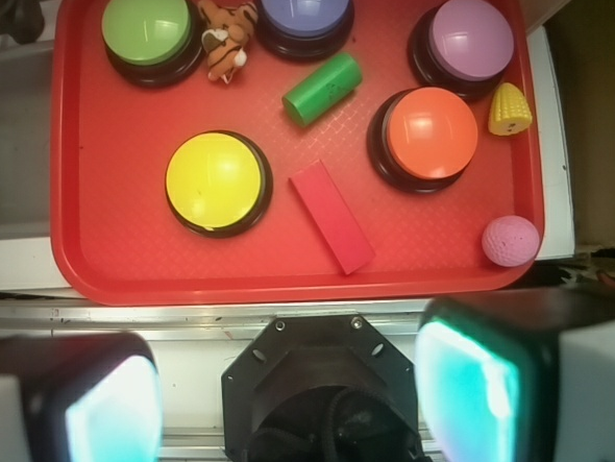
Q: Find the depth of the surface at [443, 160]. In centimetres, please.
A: 26.5
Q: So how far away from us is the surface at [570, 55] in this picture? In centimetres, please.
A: 29.9
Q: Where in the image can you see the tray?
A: [90, 257]
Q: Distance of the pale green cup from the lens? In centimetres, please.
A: Can't see any pale green cup.
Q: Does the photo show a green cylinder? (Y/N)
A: Y.
